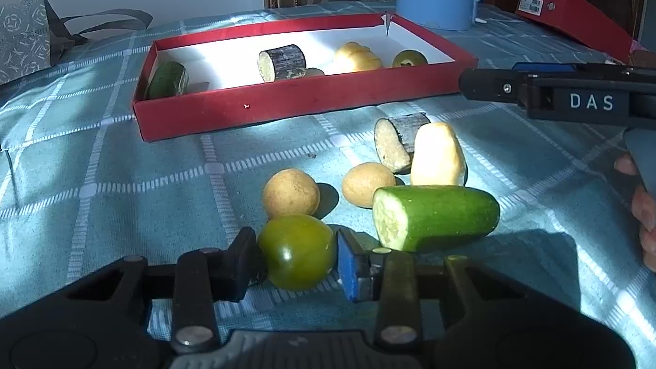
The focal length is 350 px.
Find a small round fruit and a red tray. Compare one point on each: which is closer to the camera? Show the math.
Small round fruit: pixel (290, 192), depth ~ 17.2 cm
Red tray: pixel (218, 60), depth ~ 38.4 cm
Depths: 17.2 < 38.4
Closer to the camera: small round fruit
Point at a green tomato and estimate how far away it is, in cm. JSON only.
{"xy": [296, 245], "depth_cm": 13.1}
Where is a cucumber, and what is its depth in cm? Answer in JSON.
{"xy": [413, 217], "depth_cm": 14.7}
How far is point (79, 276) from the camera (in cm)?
14.3
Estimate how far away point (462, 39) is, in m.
0.495
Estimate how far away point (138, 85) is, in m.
0.261
